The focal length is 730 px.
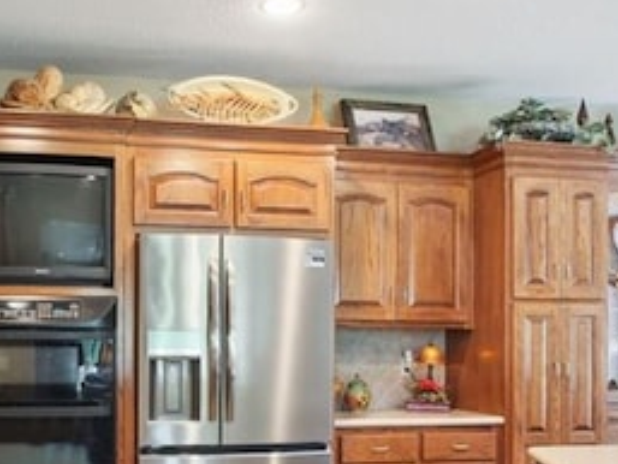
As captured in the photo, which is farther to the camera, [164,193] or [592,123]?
[592,123]

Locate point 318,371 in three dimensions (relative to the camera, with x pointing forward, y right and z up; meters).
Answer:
(3.25, 0.03, -0.63)

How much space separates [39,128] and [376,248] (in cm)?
177

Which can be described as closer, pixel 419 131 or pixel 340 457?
pixel 340 457

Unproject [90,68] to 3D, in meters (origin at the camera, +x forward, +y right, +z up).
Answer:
(3.61, -1.10, 0.80)

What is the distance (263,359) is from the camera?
124 inches

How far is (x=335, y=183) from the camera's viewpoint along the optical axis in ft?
12.2

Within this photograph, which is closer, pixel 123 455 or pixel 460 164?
pixel 123 455

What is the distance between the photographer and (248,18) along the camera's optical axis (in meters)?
3.16

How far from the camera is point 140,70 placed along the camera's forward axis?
12.1 ft

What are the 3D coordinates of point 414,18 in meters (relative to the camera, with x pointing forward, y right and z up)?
(3.28, 0.40, 0.86)

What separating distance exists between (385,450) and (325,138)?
1498 millimetres

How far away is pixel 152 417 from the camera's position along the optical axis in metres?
2.98

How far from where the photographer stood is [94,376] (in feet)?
9.82

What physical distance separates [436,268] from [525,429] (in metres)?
0.92

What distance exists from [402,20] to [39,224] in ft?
5.76

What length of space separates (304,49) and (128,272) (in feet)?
4.35

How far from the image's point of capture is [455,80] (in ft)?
13.4

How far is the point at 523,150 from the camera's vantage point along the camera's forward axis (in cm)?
387

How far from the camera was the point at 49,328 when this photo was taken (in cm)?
294

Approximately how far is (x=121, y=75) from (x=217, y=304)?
1389mm
